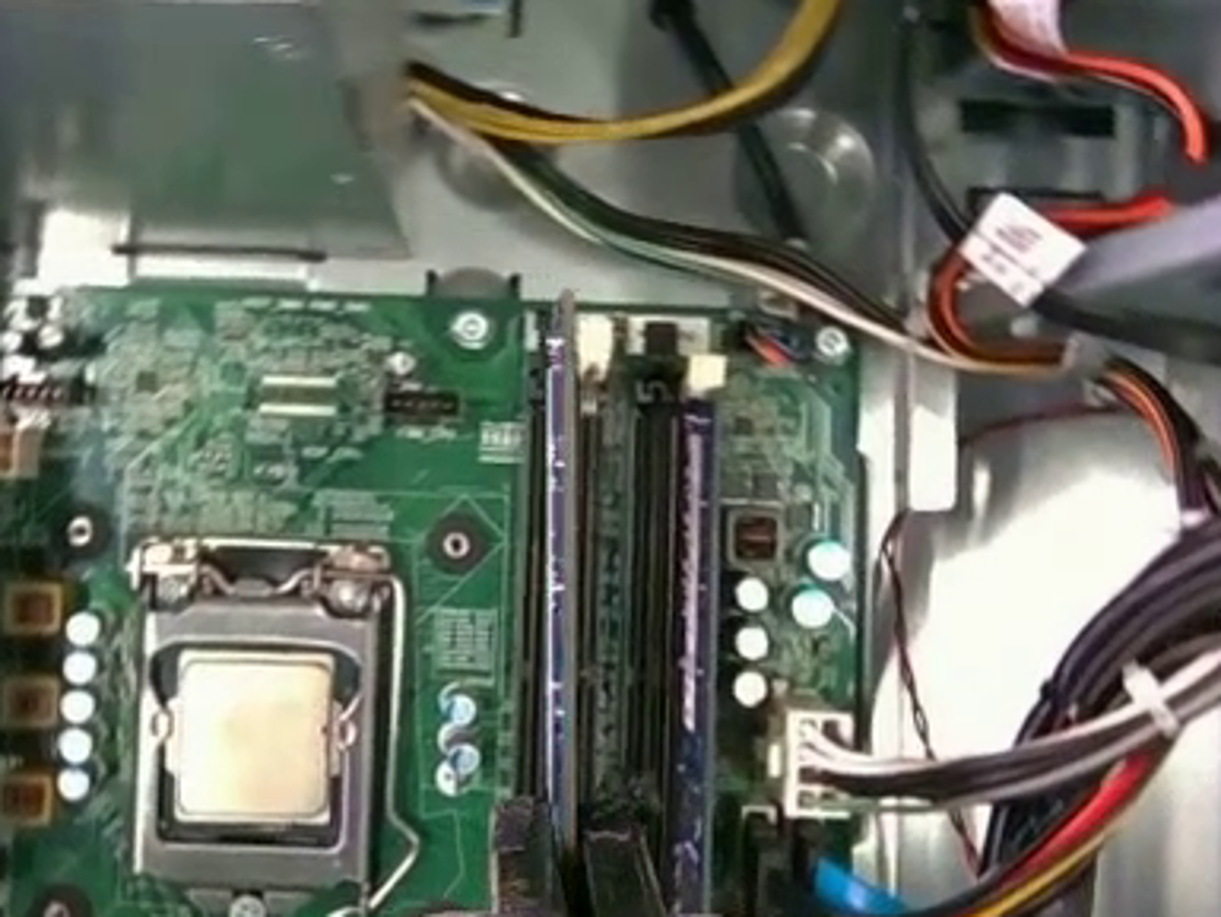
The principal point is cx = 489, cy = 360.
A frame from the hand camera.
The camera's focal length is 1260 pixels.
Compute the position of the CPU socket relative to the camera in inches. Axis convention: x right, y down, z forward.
[-1.6, 2.3, 9.6]
